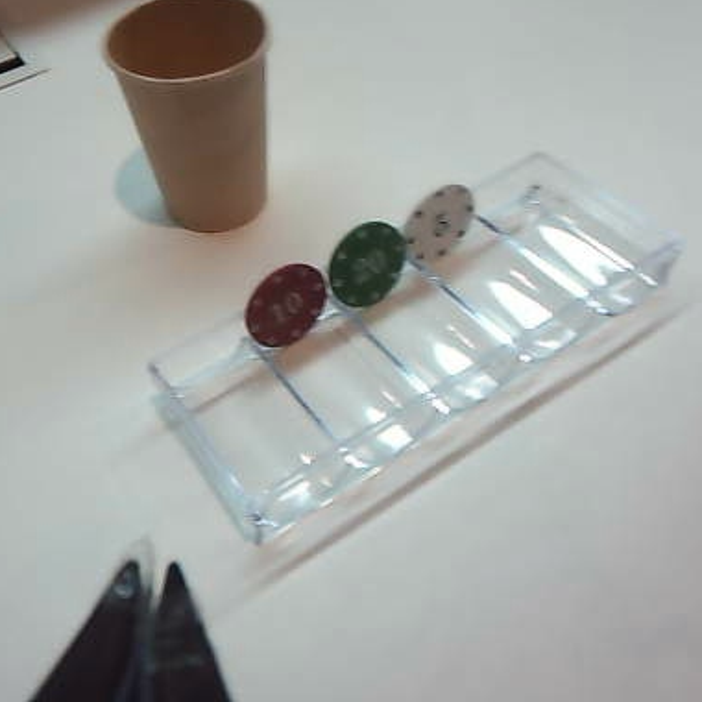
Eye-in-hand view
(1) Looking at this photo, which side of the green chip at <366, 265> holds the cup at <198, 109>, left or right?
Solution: left
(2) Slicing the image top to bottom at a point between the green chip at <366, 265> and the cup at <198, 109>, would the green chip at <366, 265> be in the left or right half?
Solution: right
